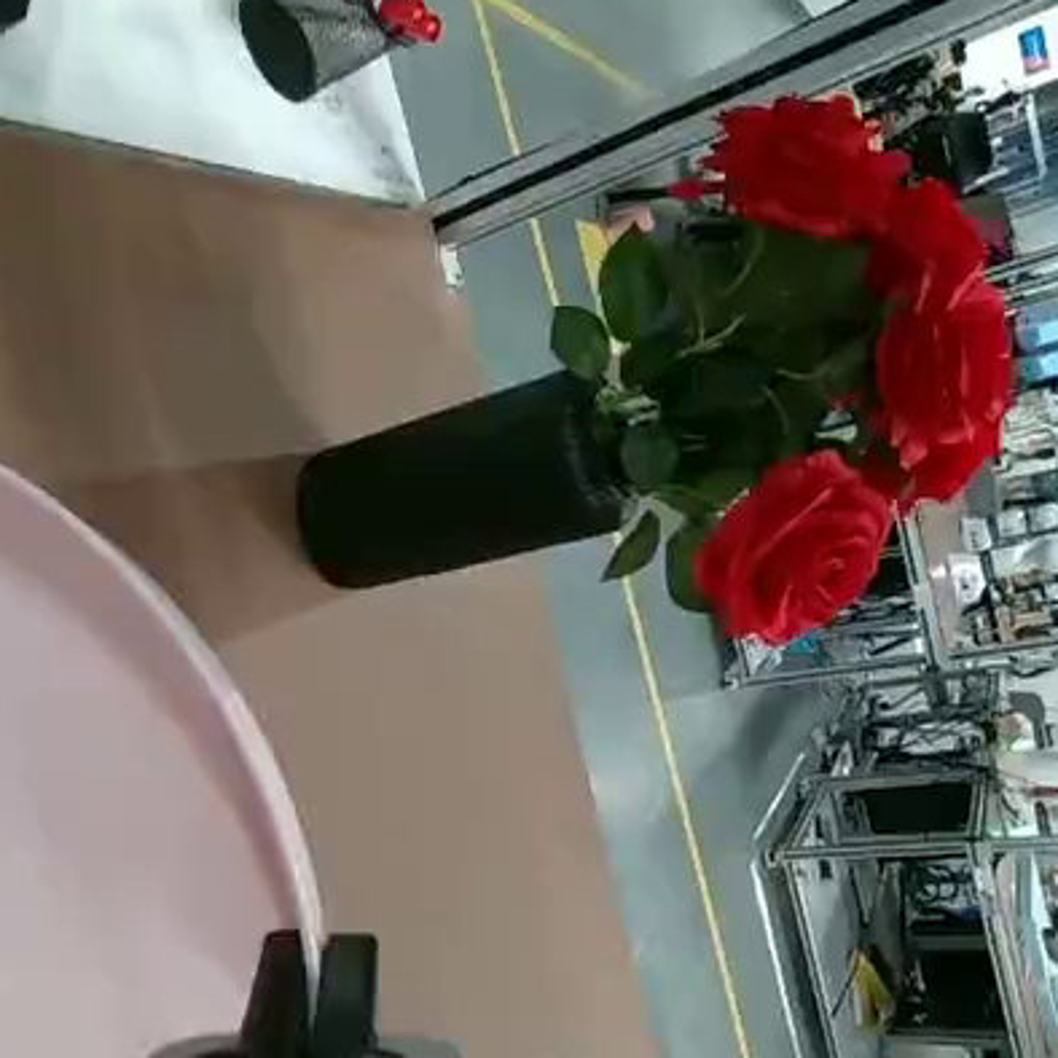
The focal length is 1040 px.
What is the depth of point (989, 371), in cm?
46.7
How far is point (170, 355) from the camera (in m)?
0.583
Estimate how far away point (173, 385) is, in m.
0.581
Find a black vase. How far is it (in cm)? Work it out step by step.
Location: (503, 473)
Opposite edges: (435, 415), (475, 563)
Span in pixels = sqrt((475 - 435)^2 + (563 - 415)^2) = 153 px
True span: about 8.9 cm
Depth = focal length * true span / span in pixels = 1040 * 8.9 / 153 = 60.5 cm
